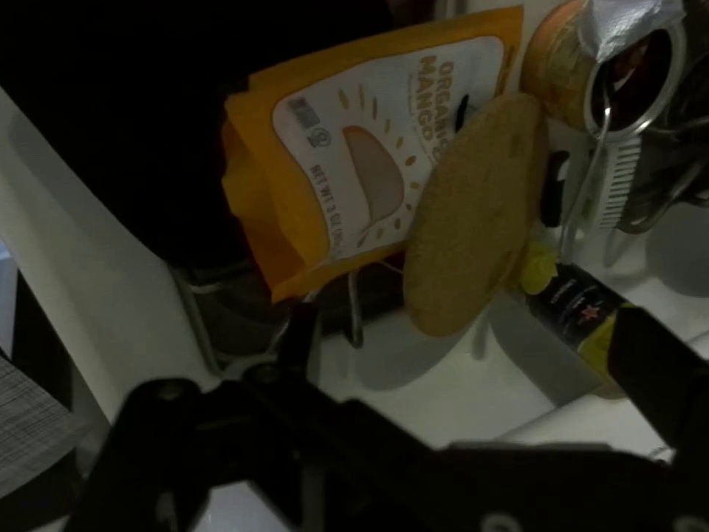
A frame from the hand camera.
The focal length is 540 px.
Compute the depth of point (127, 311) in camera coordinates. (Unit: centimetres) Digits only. 35.0
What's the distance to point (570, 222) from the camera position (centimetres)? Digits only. 46.9
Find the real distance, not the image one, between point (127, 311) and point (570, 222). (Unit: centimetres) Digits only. 36.1
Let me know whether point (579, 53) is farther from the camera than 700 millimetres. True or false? false
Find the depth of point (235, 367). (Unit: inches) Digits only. 16.6
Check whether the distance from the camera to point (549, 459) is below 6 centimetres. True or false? false
